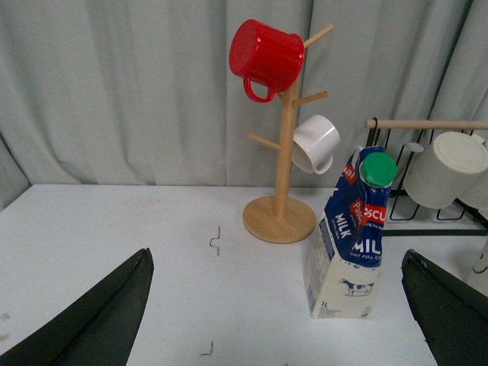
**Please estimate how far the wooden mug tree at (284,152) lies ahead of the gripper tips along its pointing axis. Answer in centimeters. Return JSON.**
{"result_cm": 34.1}

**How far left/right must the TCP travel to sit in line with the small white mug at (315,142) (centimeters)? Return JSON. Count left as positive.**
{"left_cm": -9.9}

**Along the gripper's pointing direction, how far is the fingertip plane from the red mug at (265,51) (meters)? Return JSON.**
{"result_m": 0.293}

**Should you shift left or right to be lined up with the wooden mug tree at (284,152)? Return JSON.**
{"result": "right"}

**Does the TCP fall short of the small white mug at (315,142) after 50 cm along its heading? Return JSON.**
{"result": false}

